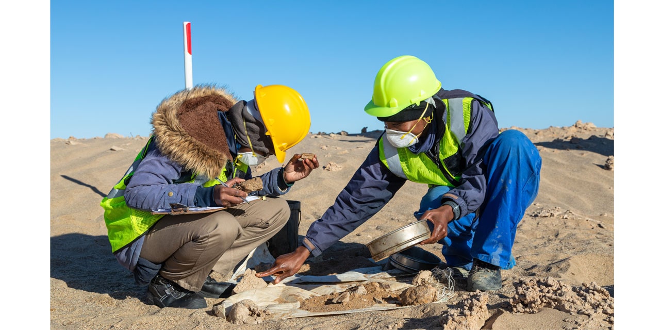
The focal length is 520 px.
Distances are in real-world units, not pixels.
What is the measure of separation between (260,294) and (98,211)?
124 inches

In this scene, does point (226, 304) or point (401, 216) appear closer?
point (226, 304)

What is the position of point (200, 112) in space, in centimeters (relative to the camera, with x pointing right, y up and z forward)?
(-70, 29, 283)

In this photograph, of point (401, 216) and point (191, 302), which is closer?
point (191, 302)

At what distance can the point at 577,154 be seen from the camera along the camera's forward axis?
8.30 meters

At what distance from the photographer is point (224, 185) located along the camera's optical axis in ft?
9.00

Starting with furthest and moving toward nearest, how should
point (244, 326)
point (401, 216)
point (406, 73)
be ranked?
point (401, 216)
point (406, 73)
point (244, 326)

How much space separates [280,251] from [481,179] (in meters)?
1.66

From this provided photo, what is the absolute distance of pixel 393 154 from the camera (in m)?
3.20

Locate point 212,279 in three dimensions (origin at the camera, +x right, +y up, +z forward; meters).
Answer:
(-0.75, -0.73, 3.33)

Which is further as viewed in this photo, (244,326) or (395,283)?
(395,283)

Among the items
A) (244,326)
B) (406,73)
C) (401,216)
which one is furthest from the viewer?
(401,216)

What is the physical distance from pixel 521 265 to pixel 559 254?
421mm

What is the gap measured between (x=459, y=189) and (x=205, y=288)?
5.24 feet

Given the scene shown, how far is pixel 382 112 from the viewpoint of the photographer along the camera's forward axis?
3.00m

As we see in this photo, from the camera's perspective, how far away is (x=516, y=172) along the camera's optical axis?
2.87 metres

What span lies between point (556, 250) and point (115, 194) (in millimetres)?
3108

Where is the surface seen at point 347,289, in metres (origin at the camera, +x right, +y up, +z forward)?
(0.11, -0.74, 3.10)

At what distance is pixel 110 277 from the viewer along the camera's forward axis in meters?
3.60

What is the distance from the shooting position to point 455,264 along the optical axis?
133 inches

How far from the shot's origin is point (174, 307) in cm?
287

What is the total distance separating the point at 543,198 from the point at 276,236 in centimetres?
379

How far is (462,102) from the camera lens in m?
3.04
